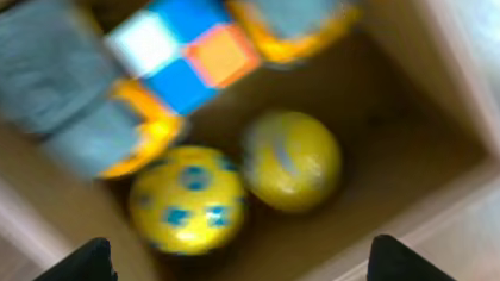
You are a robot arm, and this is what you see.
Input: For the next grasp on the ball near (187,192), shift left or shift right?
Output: To center on the ball near (187,192), the arm must translate left.
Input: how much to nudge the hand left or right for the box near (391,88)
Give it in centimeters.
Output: Lining my fingers up with the box near (391,88) takes a sideways move of 9.6 cm to the right.
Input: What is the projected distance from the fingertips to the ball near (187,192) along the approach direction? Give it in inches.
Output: The fingertips would draw level with the ball near (187,192) after a forward move of 3.9 in.
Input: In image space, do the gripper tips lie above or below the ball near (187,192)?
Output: The gripper tips appear below the ball near (187,192) in the image.
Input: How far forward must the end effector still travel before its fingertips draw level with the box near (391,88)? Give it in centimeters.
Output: Along the tool axis, the box near (391,88) sits beyond the tool tip by 16.5 cm.
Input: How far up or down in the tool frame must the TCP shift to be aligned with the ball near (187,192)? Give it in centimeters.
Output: In the gripper's own frame, the vertical correction needed to align with the ball near (187,192) is 5.5 cm down.
